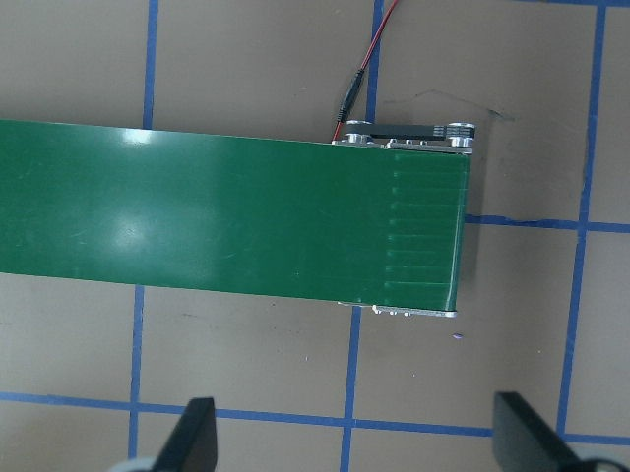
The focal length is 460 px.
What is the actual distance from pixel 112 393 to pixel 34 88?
1.164ft

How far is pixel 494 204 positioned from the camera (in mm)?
498

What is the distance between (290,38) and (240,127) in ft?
0.36

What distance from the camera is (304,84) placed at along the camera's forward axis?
1.616 ft

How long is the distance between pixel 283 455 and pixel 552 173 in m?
0.44

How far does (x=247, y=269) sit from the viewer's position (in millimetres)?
436

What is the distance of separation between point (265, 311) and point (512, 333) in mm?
278

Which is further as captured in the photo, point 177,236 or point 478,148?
point 478,148

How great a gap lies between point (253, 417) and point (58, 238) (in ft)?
0.93

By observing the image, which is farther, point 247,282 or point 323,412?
point 323,412

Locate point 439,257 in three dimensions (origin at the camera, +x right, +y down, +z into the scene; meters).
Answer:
(0.115, 0.021, 0.433)

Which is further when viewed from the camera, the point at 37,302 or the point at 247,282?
the point at 37,302

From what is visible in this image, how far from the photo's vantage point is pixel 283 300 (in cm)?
51.1

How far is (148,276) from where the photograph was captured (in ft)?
1.44

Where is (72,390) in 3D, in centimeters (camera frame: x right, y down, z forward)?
(-28.5, 18.0, 52.5)

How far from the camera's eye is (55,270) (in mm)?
442

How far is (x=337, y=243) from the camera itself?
43.3 cm

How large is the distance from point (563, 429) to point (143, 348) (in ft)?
1.60

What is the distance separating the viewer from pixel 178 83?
496 millimetres

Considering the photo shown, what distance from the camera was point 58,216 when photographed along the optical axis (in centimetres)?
43.9

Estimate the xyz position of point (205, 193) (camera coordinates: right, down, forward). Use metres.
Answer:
(-0.108, -0.040, 0.434)
